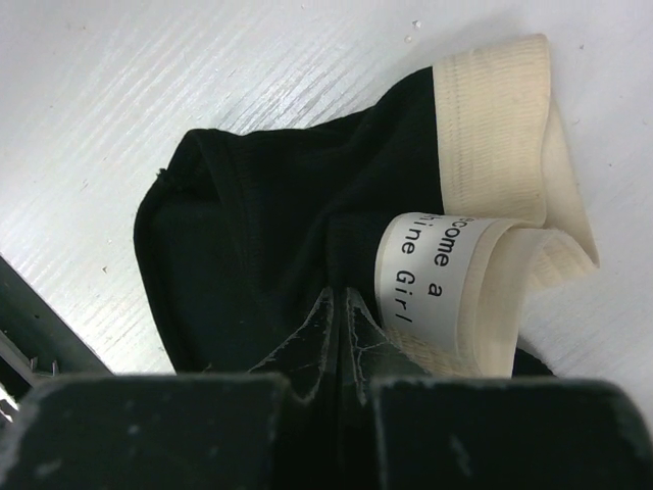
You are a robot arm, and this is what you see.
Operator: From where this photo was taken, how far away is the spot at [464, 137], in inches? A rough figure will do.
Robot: 6
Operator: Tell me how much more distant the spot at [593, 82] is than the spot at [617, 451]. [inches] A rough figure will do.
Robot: 5
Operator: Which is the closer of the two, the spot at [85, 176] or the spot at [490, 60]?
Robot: spot at [490, 60]
